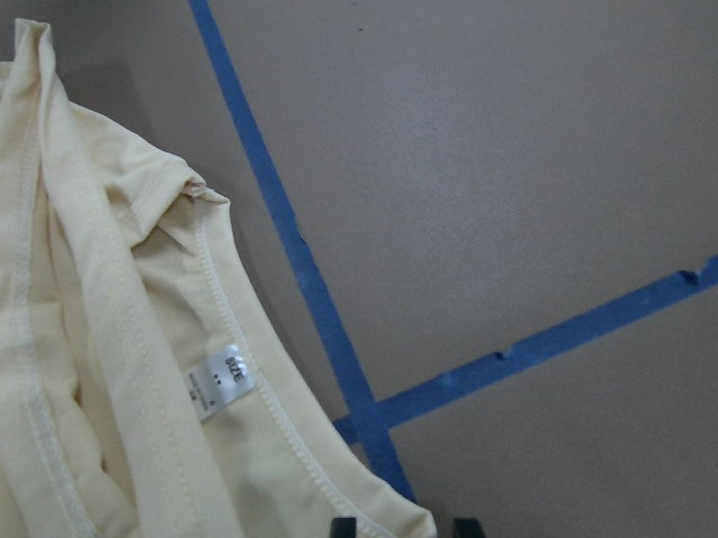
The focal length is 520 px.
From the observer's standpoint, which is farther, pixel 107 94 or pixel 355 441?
pixel 107 94

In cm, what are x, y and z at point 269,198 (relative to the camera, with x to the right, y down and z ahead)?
(-4.1, -3.1, 23.2)

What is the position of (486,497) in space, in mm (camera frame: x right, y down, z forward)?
(40, 74, 166)

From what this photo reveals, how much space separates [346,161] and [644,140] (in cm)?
12.7

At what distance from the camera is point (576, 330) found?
0.611ft

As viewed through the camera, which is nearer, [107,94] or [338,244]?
[338,244]

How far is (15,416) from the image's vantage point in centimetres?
18.6

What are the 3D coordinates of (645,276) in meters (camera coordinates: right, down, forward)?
(0.105, 0.003, 0.192)

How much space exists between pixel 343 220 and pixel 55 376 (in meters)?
0.129

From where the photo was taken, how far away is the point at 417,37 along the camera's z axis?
264 mm

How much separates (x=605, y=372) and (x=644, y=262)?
0.153ft

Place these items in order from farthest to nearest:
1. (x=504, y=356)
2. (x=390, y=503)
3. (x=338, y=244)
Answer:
(x=338, y=244) → (x=504, y=356) → (x=390, y=503)

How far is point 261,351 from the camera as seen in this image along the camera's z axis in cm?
19.7

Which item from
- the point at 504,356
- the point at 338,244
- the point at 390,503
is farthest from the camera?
the point at 338,244

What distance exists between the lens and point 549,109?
232 mm

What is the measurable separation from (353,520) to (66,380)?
0.125 metres

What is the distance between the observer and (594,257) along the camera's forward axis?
198mm

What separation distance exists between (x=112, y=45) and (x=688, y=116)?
11.70 inches

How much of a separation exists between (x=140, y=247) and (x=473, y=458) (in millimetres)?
164

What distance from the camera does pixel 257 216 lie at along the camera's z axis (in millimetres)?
229

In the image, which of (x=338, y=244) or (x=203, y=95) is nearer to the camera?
(x=338, y=244)

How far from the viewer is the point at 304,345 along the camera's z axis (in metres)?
0.199

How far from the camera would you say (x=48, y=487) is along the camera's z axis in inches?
6.97
